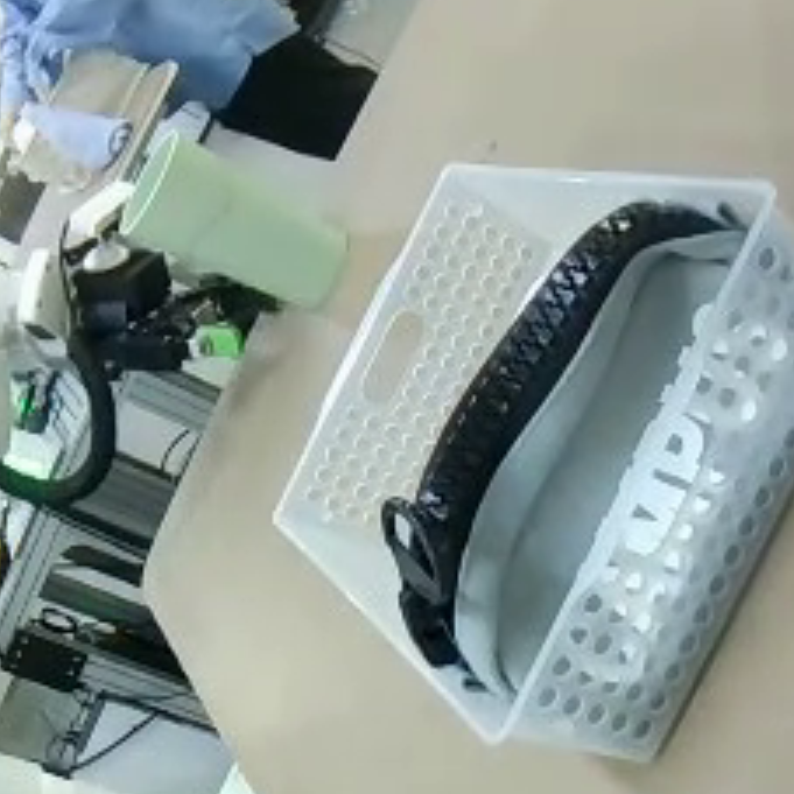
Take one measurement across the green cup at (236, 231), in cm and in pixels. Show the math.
Physical span ≈ 7.6 cm
Edge pixels: (218, 275), (258, 182)
Span in pixels = √((258 - 218)² + (275 - 182)²) = 101 px
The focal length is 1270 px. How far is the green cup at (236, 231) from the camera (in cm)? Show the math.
Distance = focal length × physical span / span in pixels = 1270 × 7.6 / 101 = 95.6 cm
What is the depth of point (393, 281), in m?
0.656
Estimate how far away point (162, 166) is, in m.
0.873
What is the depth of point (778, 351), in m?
0.435
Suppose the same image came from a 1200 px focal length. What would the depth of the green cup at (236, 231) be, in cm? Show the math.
Distance = focal length × physical span / span in pixels = 1200 × 7.6 / 101 = 90.3 cm
